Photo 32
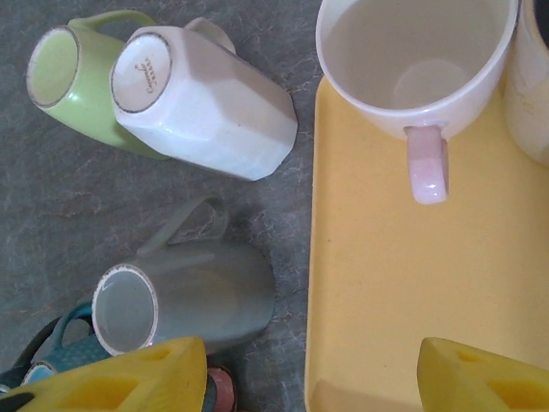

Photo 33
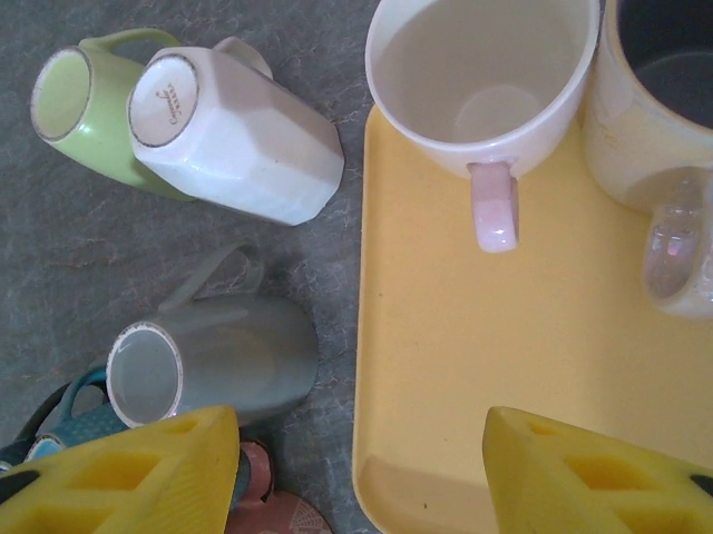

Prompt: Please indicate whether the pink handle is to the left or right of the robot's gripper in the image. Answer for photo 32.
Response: Right.

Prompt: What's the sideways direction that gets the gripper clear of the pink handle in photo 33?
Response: Left.

